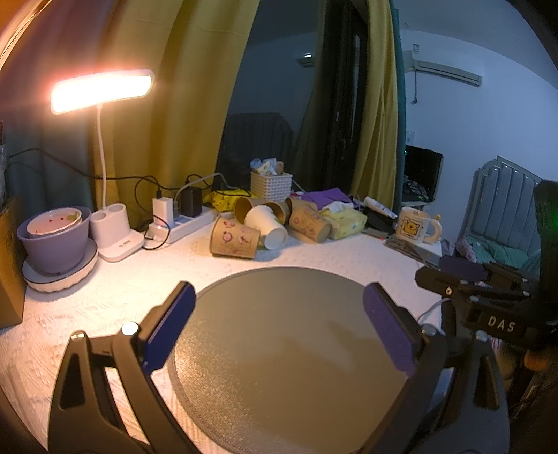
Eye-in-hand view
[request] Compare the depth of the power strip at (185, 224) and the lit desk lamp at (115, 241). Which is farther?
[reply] The power strip, by depth.
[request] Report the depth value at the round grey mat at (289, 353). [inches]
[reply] The depth is 8.1 in.
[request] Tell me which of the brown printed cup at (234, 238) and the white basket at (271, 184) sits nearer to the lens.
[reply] the brown printed cup
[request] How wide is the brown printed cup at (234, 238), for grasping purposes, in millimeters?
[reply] Roughly 83 mm.
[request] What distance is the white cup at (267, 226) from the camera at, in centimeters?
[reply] 42.3 cm or so.
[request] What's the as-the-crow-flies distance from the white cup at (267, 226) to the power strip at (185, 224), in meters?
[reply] About 0.185 m.
